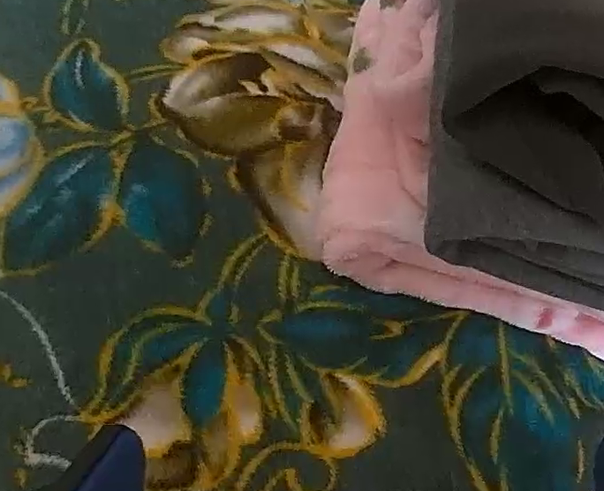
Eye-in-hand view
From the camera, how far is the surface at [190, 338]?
7.6 inches
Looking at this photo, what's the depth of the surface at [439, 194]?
6.3 inches
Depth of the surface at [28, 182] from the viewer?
8.1 inches
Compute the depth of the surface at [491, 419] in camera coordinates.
8.0 inches
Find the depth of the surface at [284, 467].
7.0 inches
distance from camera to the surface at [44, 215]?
7.9 inches
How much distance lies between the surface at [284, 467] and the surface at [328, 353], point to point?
1.8 inches
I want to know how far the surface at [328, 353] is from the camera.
7.9 inches
